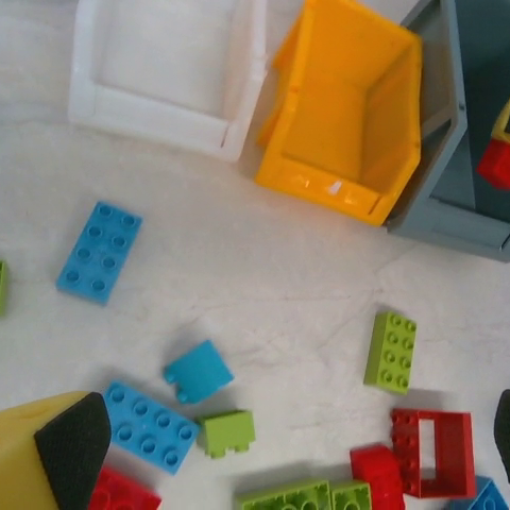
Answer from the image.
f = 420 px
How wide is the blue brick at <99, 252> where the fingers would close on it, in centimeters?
3.2 cm
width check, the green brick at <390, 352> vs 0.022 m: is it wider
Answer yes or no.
yes
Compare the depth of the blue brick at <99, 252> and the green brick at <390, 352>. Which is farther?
the green brick
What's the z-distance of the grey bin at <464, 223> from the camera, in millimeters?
376 mm
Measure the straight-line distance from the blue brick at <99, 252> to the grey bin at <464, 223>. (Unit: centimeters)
30.0 cm
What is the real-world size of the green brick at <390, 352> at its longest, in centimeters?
6.5 cm
